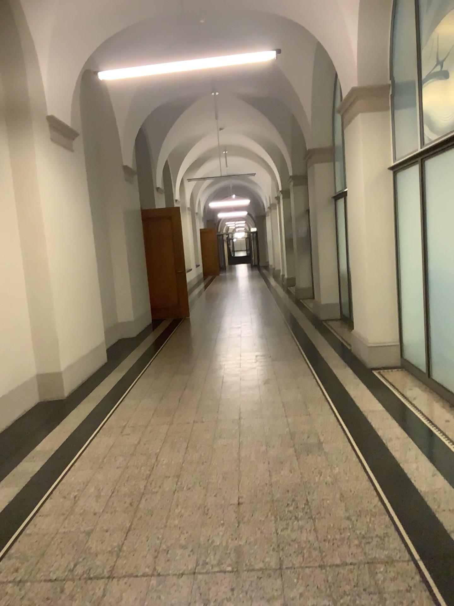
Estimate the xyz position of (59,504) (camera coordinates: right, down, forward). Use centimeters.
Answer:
(-103, 124, 308)

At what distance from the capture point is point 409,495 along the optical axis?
2.88 metres

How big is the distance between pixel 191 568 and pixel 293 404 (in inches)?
94.2

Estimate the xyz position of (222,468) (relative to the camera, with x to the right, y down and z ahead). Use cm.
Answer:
(-4, 114, 343)

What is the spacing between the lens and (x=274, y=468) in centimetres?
336

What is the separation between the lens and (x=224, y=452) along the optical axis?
3.70 meters

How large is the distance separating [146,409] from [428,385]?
270cm

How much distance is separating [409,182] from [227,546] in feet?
12.3

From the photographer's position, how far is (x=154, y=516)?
9.43 ft

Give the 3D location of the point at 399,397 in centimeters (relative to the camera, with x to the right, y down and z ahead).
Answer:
(156, 88, 459)

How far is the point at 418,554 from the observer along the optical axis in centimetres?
237

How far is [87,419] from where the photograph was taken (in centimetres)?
464

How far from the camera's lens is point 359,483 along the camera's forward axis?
3061 mm

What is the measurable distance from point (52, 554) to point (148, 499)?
65cm

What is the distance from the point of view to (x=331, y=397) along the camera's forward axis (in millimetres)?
4746

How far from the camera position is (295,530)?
2617mm
